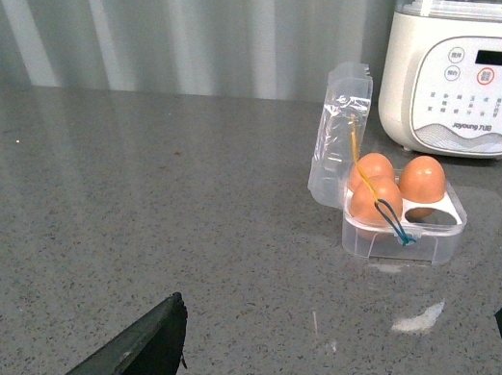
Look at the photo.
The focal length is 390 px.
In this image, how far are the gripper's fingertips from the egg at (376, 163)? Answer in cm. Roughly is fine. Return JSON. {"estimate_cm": 25}
